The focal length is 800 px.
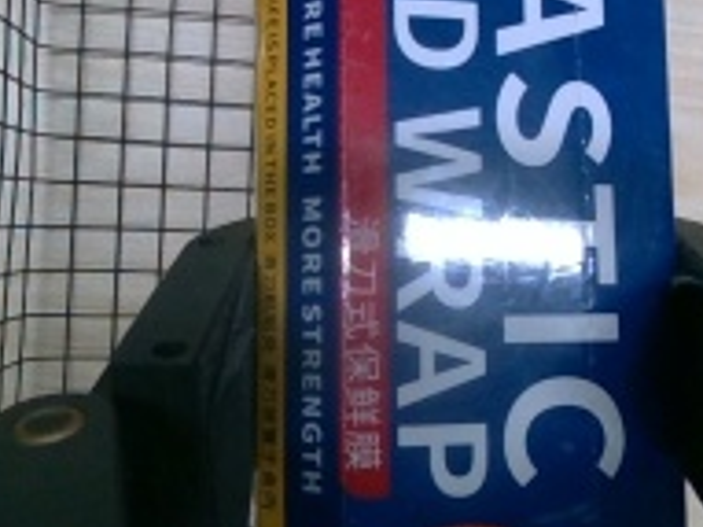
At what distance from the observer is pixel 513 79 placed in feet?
0.29

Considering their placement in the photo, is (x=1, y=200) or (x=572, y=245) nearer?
(x=572, y=245)

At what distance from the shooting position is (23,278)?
0.24m

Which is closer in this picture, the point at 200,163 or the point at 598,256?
the point at 598,256

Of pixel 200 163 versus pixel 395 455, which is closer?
pixel 395 455

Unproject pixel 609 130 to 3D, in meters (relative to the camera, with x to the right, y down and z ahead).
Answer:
(0.029, -0.015, 0.090)

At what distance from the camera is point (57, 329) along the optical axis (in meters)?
0.24

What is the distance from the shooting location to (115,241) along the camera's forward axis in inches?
9.63

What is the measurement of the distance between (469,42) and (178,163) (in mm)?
170

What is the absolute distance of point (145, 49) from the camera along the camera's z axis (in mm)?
241

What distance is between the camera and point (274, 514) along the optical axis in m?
0.08

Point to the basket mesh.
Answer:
(46, 64)

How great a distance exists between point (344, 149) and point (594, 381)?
0.121 feet

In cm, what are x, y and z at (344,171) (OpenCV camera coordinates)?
(-0.1, -1.0, 8.4)

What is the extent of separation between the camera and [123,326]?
24.6 centimetres

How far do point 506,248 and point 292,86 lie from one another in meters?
0.03

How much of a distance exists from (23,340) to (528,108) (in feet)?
0.65

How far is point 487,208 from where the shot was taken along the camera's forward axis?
86 millimetres
